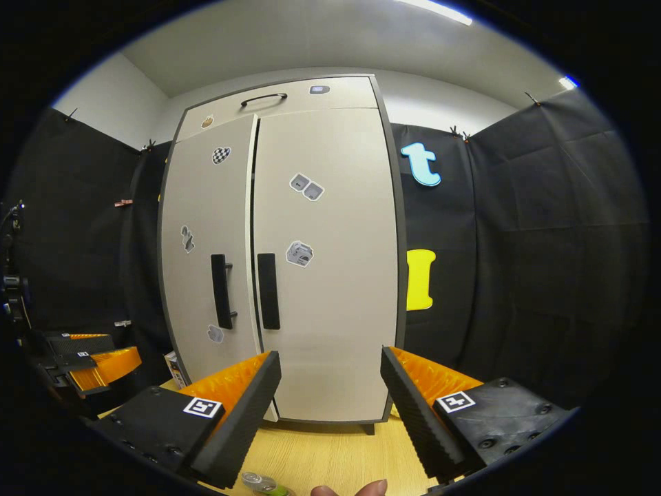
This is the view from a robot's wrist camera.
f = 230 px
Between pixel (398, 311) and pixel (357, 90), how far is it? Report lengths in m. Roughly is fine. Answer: About 0.60 meters.
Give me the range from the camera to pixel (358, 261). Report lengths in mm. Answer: About 402 millimeters.
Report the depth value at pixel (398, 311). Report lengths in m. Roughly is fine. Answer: About 0.40 meters.
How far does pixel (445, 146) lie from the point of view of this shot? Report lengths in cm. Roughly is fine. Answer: About 113 centimeters.
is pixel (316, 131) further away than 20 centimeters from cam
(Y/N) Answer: Y.
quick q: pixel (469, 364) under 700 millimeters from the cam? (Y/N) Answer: N.
